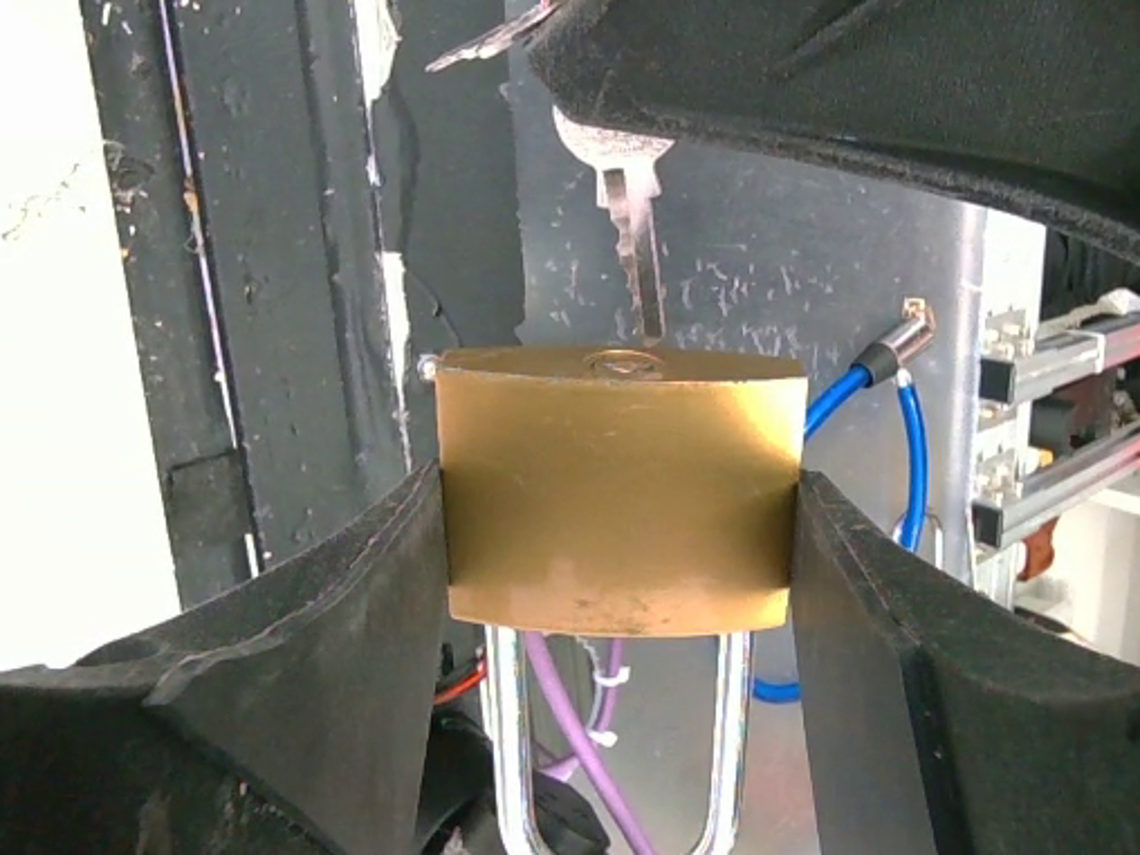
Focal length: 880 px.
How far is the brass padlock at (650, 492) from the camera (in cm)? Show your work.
Real span ≈ 5.4 cm
Endpoints: (444, 488), (792, 496)
Apparent span = √((792 - 444)² + (496 - 488)²) = 348 px
Depth = focal length · real span / apparent span = 880 · 5.4 / 348 = 13.7 cm
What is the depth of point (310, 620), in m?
0.083
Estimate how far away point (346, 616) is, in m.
0.090
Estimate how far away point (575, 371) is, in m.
0.134
